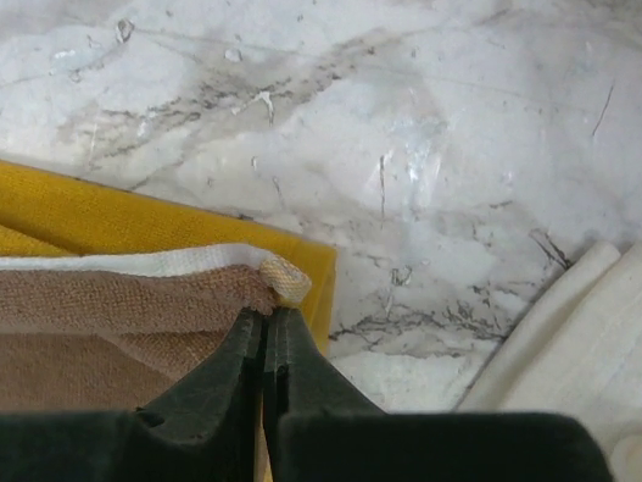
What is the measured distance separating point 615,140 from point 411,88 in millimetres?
77

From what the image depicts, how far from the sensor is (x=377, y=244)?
0.654 ft

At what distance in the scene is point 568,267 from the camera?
0.199m

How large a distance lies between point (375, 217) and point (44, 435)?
6.77 inches

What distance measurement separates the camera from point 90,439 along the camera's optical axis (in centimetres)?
3.2

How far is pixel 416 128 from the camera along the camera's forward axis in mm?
195

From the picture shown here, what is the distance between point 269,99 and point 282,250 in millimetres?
56

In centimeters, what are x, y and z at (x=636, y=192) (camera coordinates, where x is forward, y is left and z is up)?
(19.7, -11.5, 1.8)

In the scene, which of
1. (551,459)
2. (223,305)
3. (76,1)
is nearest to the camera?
(551,459)

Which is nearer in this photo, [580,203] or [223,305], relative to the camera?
[223,305]

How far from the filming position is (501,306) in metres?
0.202

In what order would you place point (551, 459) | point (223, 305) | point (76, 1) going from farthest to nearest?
point (76, 1), point (223, 305), point (551, 459)

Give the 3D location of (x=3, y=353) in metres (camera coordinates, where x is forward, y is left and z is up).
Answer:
(0.198, 0.124, -0.044)

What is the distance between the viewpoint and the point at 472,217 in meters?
0.198

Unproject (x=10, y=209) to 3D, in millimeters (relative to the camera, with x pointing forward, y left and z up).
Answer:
(191, 116, 12)

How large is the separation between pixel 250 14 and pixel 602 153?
0.137m

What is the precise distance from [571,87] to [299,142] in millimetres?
100

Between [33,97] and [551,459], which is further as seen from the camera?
[33,97]

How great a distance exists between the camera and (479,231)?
7.82 inches

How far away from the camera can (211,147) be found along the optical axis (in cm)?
19.6

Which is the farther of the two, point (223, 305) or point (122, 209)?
point (122, 209)

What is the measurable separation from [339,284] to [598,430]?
10.7 centimetres

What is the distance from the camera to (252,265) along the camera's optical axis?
151mm
